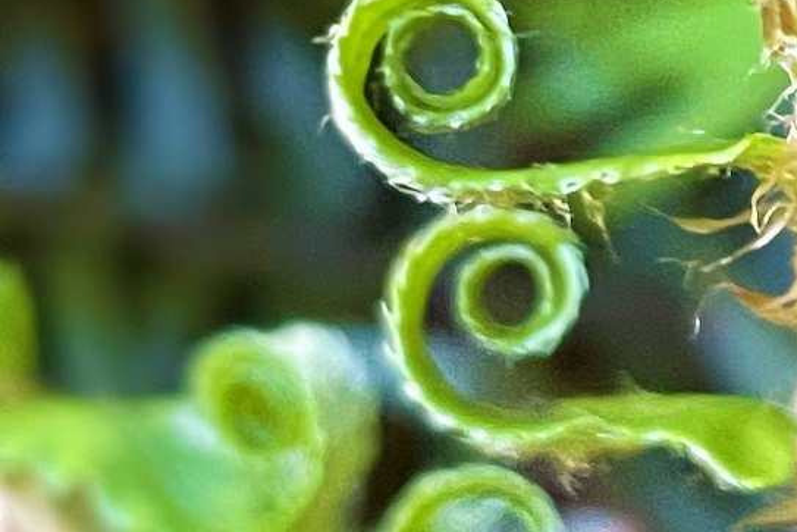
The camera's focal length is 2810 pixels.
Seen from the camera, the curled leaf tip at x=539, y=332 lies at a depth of 7.9 centimeters.
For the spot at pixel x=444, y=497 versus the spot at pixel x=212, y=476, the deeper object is the spot at pixel x=212, y=476.
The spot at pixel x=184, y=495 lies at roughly 11.6 centimeters from the camera.
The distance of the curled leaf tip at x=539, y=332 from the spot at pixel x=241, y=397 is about 2.7 centimeters.
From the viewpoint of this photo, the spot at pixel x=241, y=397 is 10.2 centimeters away.
